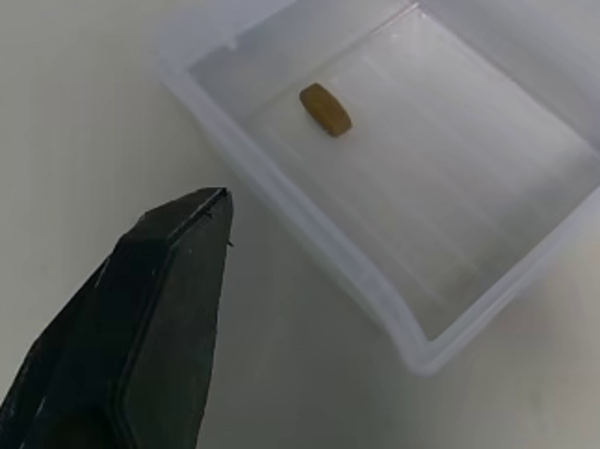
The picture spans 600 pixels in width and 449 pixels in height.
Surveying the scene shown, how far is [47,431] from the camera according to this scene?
0.080 meters

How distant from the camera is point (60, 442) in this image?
0.266ft

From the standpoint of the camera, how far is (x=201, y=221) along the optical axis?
4.64 inches

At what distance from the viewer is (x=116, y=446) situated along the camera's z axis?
0.086 metres

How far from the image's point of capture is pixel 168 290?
0.336 ft

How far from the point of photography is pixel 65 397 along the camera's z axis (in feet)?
0.275

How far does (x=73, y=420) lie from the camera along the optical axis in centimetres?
8.3

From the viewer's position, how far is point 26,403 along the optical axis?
0.083 metres
